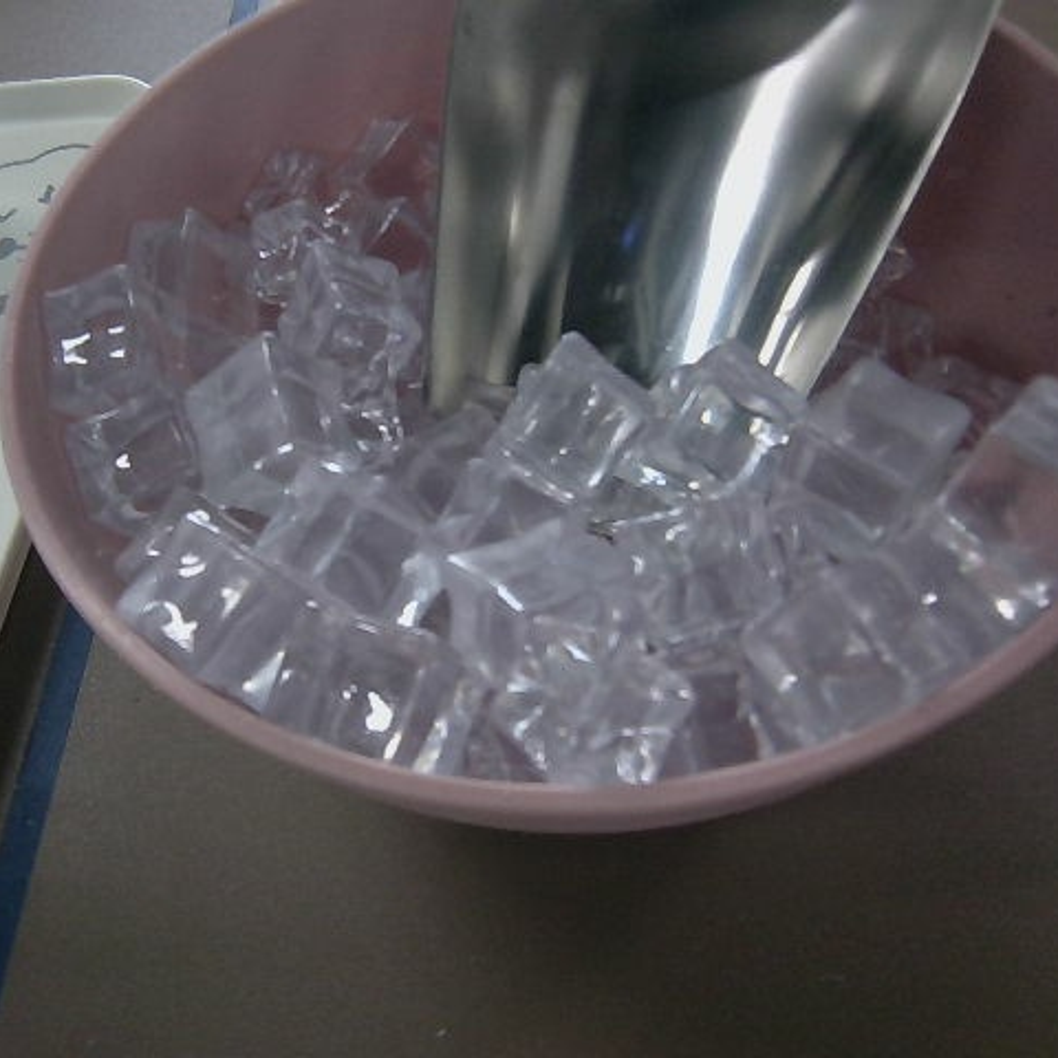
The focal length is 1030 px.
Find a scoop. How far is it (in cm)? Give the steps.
Pixel: (679, 177)
Endpoints: (441, 204), (909, 204)
Apparent size = 909 - 441 = 468 px
Actual size ~ 8.7 cm
Distance = focal length * actual size / apparent size = 1030 * 8.7 / 468 = 19.1 cm
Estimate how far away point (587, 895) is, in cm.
21.3
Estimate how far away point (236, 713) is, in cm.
13.9
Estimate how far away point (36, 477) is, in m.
0.172
